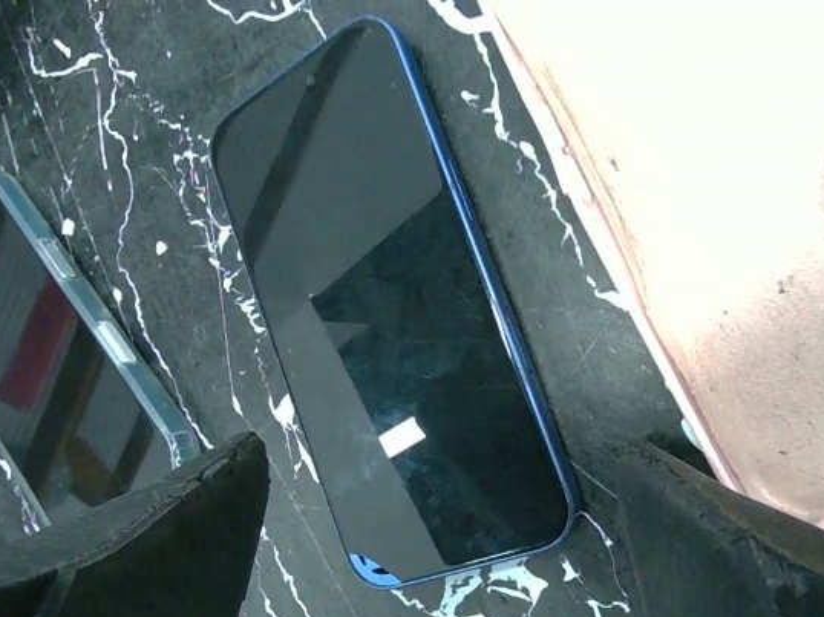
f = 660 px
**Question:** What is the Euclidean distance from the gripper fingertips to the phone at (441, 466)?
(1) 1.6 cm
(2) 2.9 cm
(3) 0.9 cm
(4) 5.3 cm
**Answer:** (2) 2.9 cm

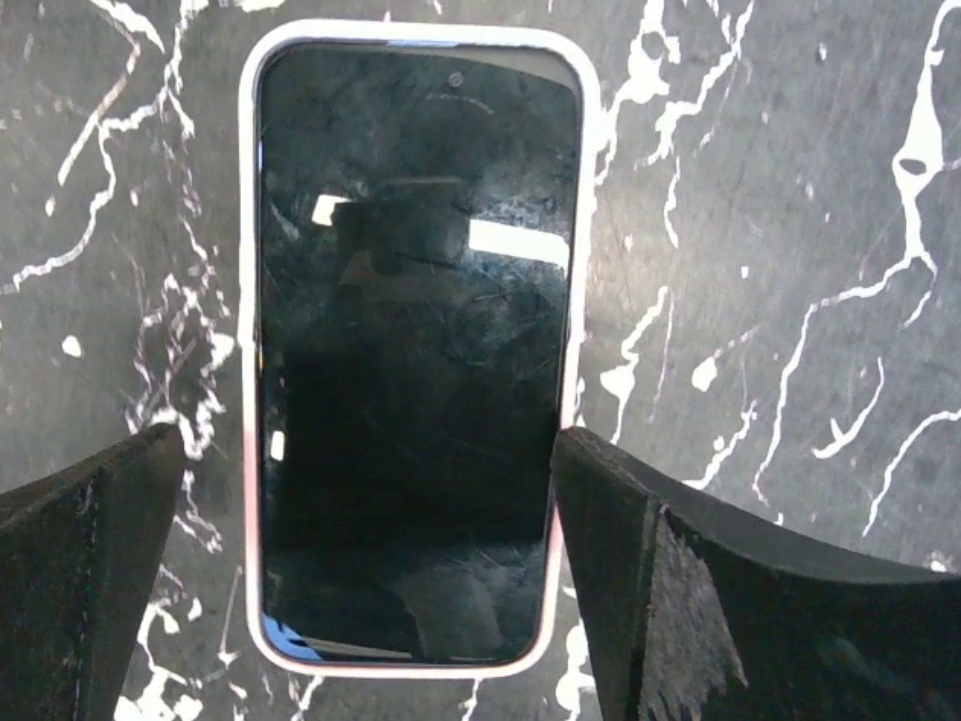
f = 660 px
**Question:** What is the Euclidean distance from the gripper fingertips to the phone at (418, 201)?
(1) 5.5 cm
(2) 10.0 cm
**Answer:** (1) 5.5 cm

